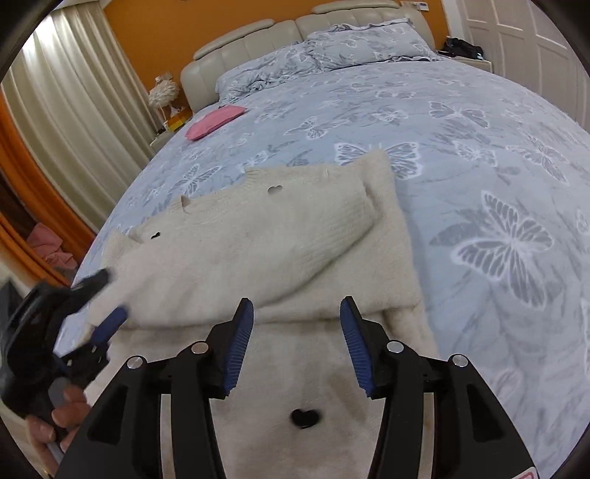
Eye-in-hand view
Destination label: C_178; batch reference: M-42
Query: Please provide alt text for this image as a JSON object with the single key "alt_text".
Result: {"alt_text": "A cream garment lies partly folded on a bed while black gripper jaws extend into the foreground."}
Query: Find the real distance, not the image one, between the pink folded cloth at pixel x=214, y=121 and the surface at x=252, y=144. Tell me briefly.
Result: Roughly 36.4 cm.
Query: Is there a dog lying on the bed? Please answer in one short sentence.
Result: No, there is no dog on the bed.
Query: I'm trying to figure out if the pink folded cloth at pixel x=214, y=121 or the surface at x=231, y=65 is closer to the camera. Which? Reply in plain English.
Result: The pink folded cloth at pixel x=214, y=121, by the look of it.
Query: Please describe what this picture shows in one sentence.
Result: The picture shows a bedroom in which a cream-coloured garment rests on a patterned bed, with black gripper fingers in the foreground and a hand at the lower left.
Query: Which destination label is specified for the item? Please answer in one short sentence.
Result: The specified destination label is C_178.
